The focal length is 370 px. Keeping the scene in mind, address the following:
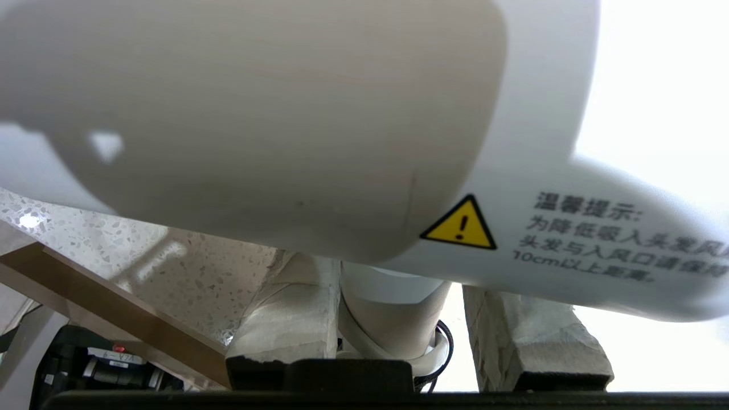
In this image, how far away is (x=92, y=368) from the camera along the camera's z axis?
30.12 inches
